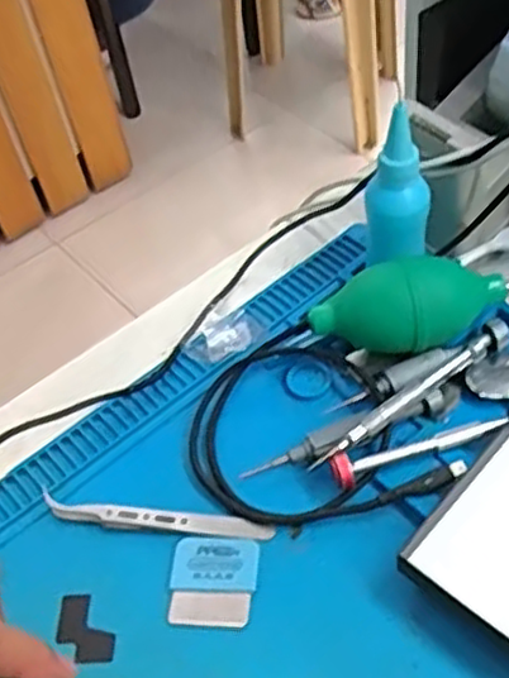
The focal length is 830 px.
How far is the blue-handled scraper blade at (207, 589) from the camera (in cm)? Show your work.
Edges: (168, 584), (257, 584)
Physical size across the view ~ 4.1 cm
Apparent size = 257 - 168 = 89 px
Depth = focal length * physical size / apparent size = 830 * 4.1 / 89 = 38.2 cm
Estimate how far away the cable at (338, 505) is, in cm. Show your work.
Edges: (284, 330), (430, 494)
Physical size across the view ~ 11.1 cm
Apparent size = sqrt((430 - 284)**2 + (494 - 330)**2) = 220 px
Depth = focal length * physical size / apparent size = 830 * 11.1 / 220 = 41.9 cm
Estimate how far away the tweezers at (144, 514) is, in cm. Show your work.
Edges: (45, 504), (273, 537)
Physical size across the view ~ 11.1 cm
Apparent size = sqrt((273 - 45)**2 + (537 - 504)**2) = 230 px
Depth = focal length * physical size / apparent size = 830 * 11.1 / 230 = 40.1 cm
